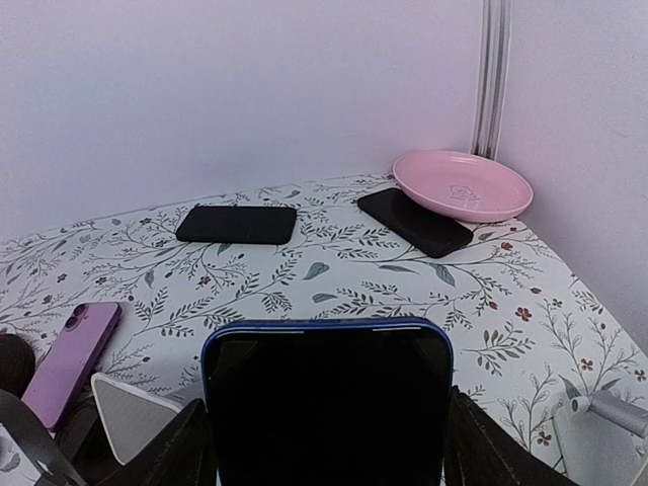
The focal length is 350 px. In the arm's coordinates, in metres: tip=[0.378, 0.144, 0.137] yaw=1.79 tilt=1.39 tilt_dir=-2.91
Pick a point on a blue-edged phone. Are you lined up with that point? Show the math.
Blue-edged phone: at (318, 402)
Going straight down, the gripper lands at: (329, 417)
Gap right in the image: about -0.002 m
Gap up in the image: about -0.001 m
Image right, in the arm's axes = (cos(yaw), sin(yaw)) = (cos(1.79), sin(1.79)) = (-0.217, 0.976)
Image up, in the arm's axes = (-sin(yaw), cos(yaw)) = (-0.976, -0.217)
Move = gap right * image right + gap up * image up = -0.002 * (-0.217, 0.976) + (-0.001) * (-0.976, -0.217) = (0.001, -0.002) m
Goal = tip + move = (0.378, 0.144) + (0.001, -0.002) = (0.379, 0.142) m
Length of the move = sqrt(0.001^2 + (-0.002)^2) = 0.002 m
Lined up (within 0.02 m)? 0.002 < 0.02, so yes
